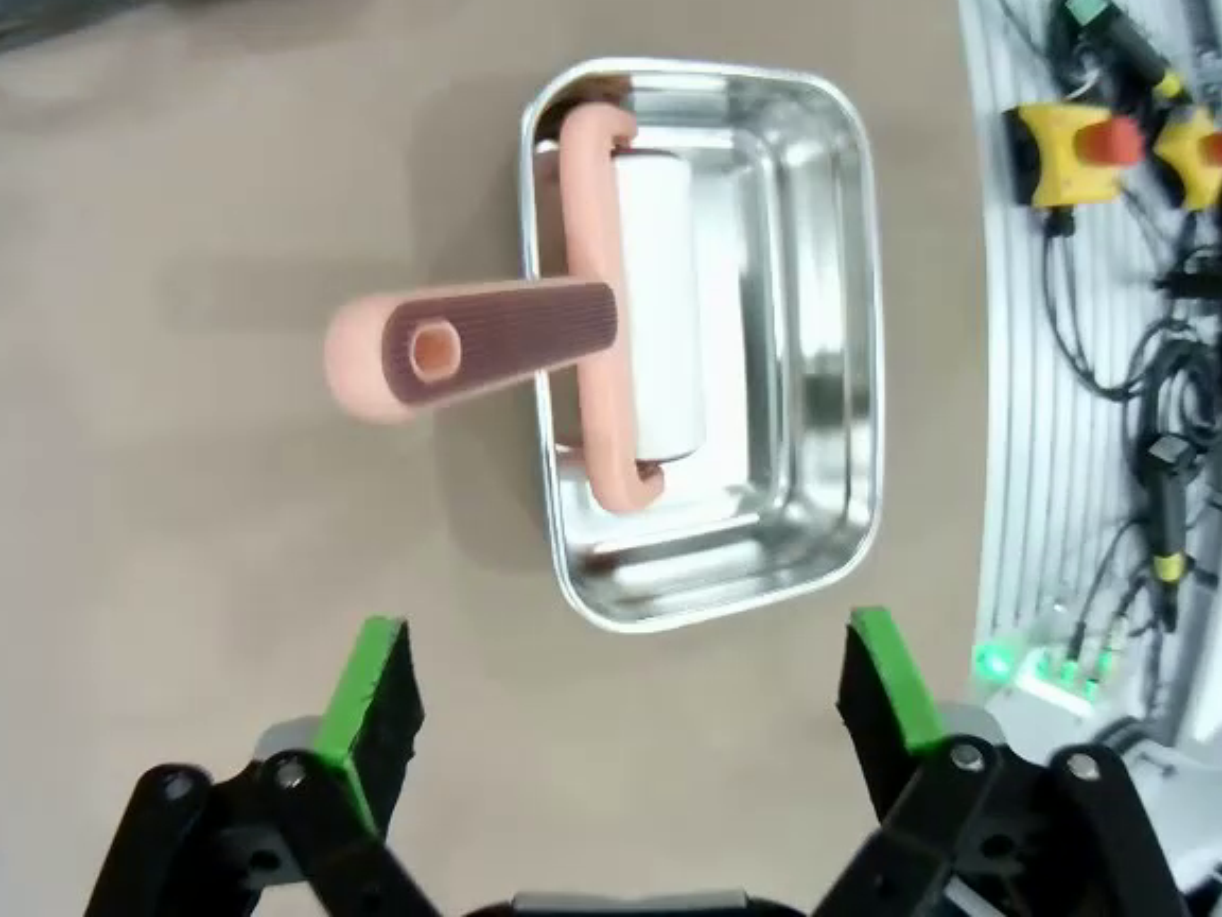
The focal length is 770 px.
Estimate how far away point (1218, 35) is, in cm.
58.8
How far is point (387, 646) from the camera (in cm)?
12.6
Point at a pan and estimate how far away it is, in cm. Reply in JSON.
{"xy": [822, 323], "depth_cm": 29.7}
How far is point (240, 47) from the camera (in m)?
0.234
